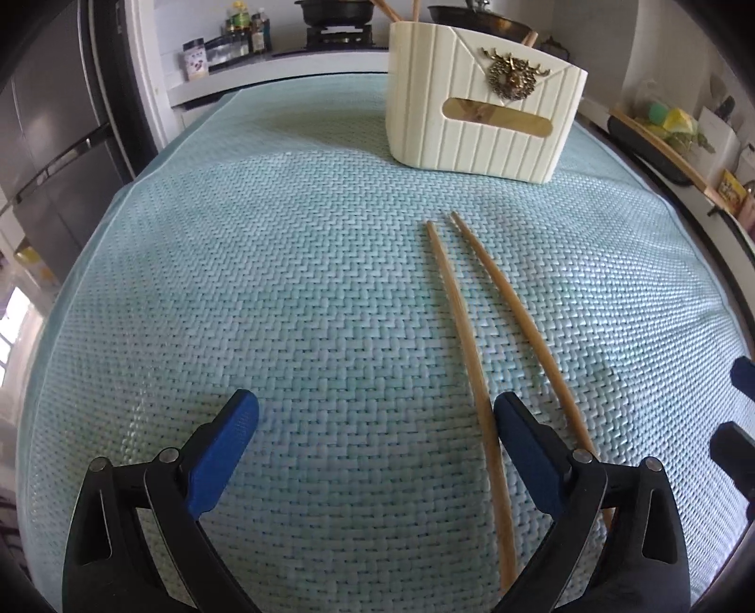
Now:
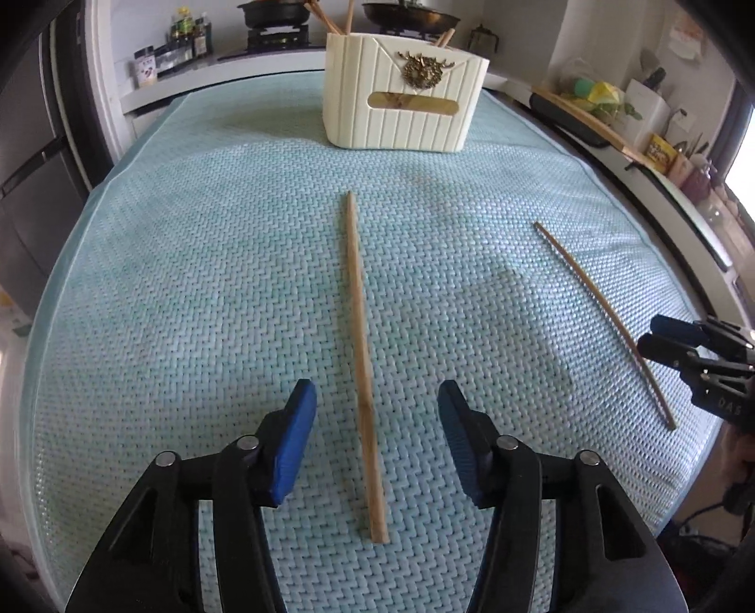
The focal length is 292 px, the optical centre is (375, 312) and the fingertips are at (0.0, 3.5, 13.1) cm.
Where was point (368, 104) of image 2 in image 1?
[443, 113]
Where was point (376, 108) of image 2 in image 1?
[452, 119]
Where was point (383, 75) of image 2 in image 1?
[462, 77]
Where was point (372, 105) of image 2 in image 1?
[447, 114]
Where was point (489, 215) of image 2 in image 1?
[587, 281]
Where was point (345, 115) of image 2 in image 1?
[413, 124]
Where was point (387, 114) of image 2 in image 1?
[466, 128]
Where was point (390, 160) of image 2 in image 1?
[467, 187]
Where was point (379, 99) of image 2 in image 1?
[454, 108]
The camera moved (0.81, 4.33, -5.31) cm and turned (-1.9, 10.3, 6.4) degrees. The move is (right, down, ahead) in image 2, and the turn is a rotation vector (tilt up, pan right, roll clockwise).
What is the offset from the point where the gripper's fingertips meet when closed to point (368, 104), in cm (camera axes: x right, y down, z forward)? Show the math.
In image 1: (443, 113)
Lens distortion: too large to triangulate
Estimated depth ~ 23.0 cm
Right of the camera ~ -0.6 cm
Down from the camera ~ -20.1 cm
Offset = (right, down, depth) - fingertips = (-0.6, -20.1, 23.0) - (0.0, 3.5, 13.1) = (-0.6, -23.6, 9.9) cm
Between the fingers? no
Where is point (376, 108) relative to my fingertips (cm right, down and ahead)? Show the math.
In image 1: (452, 119)
Lens distortion: too large to triangulate
Estimated depth ~ 23.5 cm
Right of the camera ~ 0.2 cm
Down from the camera ~ -19.9 cm
Offset = (right, down, depth) - fingertips = (0.2, -19.9, 23.5) - (0.0, 3.5, 13.1) = (0.2, -23.4, 10.4) cm
Between the fingers? no
